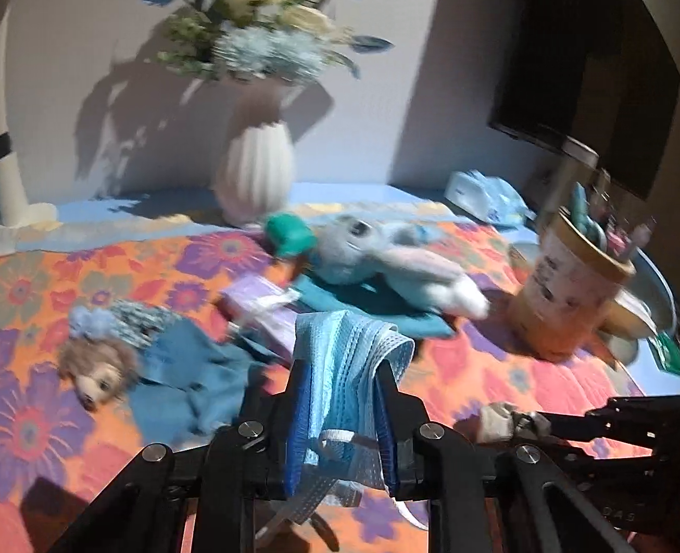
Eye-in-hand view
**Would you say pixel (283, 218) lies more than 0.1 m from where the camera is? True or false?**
True.

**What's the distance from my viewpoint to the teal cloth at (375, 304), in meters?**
Approximately 0.272 m.

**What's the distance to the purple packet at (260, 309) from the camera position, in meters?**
Roughly 0.222 m.

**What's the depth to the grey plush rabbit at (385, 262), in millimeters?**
237 mm or so.

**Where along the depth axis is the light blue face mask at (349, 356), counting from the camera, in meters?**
Roughly 0.114 m.

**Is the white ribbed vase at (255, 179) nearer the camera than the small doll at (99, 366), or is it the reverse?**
The small doll.

